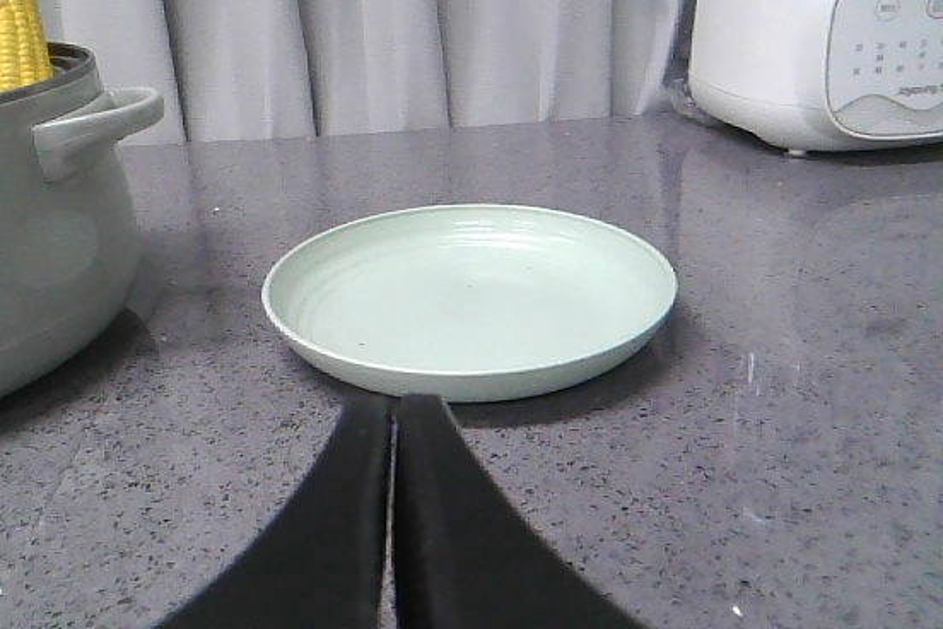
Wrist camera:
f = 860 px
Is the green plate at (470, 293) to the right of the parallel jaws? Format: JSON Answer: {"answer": true}
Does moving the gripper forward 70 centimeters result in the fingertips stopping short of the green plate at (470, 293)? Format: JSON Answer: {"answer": false}
